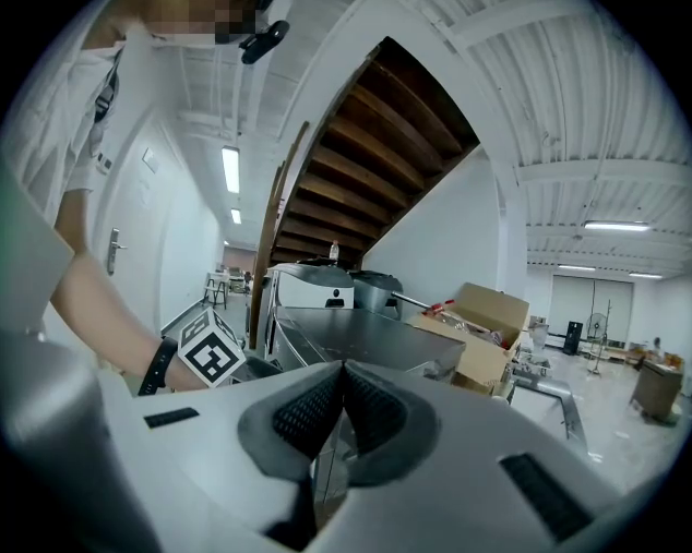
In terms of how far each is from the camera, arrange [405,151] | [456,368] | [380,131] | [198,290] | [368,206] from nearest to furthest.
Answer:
[456,368] → [380,131] → [405,151] → [368,206] → [198,290]

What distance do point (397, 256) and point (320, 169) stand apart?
1249 mm

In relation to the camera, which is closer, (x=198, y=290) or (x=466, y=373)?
(x=466, y=373)

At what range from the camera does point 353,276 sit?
1.511 m

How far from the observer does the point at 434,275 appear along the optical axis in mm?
1529

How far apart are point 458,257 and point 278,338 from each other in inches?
62.16

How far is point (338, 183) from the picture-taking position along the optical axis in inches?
57.42

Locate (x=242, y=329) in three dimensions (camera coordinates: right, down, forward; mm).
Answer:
(-1656, 850, 2328)

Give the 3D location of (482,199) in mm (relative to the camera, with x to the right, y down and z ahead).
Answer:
(1246, -717, 1174)

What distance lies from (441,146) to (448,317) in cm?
152.7

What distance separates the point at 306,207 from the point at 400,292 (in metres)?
1.250

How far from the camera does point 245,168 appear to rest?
6.809ft

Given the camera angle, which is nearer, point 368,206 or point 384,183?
point 384,183

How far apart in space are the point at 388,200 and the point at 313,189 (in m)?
0.790

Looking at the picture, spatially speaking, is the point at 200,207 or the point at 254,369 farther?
the point at 200,207

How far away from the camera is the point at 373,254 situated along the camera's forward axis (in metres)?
2.214

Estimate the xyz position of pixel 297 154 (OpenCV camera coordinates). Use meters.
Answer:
(-0.485, -1.225, 1.408)

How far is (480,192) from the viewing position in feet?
3.881

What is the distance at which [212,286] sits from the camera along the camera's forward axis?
3238 mm

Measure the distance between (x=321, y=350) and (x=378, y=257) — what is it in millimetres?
1918

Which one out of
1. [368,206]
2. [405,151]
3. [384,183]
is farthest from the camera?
[368,206]

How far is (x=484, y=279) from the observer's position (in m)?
1.162

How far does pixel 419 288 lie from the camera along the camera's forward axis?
1646 millimetres
